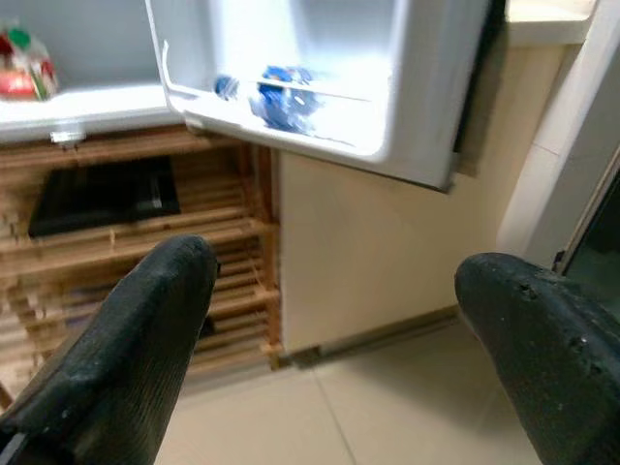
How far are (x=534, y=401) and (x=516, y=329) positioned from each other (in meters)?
0.013

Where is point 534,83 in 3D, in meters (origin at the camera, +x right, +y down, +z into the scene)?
(0.399, -0.258, 0.695)

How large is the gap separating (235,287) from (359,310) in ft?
0.909

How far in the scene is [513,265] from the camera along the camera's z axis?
0.270ft

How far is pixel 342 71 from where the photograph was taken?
0.376m

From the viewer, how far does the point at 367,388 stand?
889 millimetres

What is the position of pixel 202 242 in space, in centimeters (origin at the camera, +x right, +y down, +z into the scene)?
(-2.6, 0.3, 9.4)

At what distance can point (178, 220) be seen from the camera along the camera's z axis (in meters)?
0.727

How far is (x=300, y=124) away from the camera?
0.389 meters

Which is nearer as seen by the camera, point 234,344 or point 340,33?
point 340,33

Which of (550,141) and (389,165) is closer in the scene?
(389,165)

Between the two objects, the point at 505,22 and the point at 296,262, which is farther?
the point at 296,262

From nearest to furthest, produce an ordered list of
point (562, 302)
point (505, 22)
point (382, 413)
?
point (562, 302), point (505, 22), point (382, 413)

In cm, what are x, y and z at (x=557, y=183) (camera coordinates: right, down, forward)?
(48.4, -8.8, 76.4)

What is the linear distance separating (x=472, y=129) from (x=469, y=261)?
0.311 metres

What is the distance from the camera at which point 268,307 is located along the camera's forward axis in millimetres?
835

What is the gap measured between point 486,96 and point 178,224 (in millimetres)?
564

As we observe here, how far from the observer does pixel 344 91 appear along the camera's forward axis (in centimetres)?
37.8

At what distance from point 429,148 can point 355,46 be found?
11.7 cm

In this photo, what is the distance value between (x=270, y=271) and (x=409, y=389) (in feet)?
1.384

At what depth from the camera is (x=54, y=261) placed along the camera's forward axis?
652 mm

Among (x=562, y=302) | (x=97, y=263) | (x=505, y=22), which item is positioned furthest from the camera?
(x=97, y=263)

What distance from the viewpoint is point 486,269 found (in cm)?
8.8
